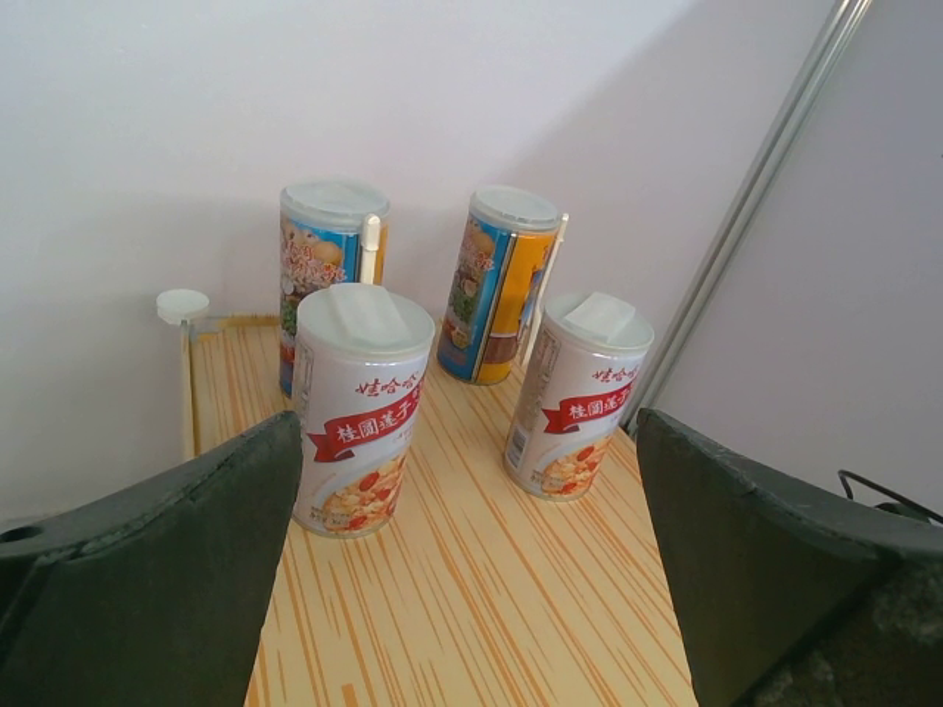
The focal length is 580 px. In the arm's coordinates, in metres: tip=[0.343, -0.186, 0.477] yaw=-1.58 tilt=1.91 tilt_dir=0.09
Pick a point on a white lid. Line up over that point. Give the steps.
White lid: pixel (361, 320)
Spot straight below the gripper: below the image
Offset right in the image ~ -0.041 m
Offset up in the image ~ 0.122 m
Image right, in the arm's axes = (cos(yaw), sin(yaw)) = (cos(-1.58), sin(-1.58)) = (-0.009, -1.000)
Image up, in the arm's axes = (-sin(yaw), cos(yaw)) = (1.000, -0.009)
Move = offset right * image right + offset up * image up = -0.041 * (-0.009, -1.000) + 0.122 * (1.000, -0.009) = (0.122, 0.040) m
Goal = tip + move = (0.343, -0.186) + (0.122, 0.040) = (0.465, -0.146) m
Distance to move = sqrt(0.122**2 + 0.040**2) = 0.128 m
Lined up already (within 0.02 m)? 0.128 >= 0.02, so no
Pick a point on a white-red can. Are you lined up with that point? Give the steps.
White-red can: pixel (591, 346)
Spot straight below the gripper: below the image
Offset right in the image ~ 0.081 m
Offset up in the image ~ 0.155 m
Image right, in the arm's axes = (cos(yaw), sin(yaw)) = (cos(-1.58), sin(-1.58)) = (-0.009, -1.000)
Image up, in the arm's axes = (-sin(yaw), cos(yaw)) = (1.000, -0.009)
Move = offset right * image right + offset up * image up = 0.081 * (-0.009, -1.000) + 0.155 * (1.000, -0.009) = (0.154, -0.082) m
Goal = tip + move = (0.343, -0.186) + (0.154, -0.082) = (0.497, -0.268) m
Distance to move = sqrt(0.154**2 + (-0.082)**2) = 0.174 m
Lined up (within 0.02 m)? 0.174 >= 0.02, so no
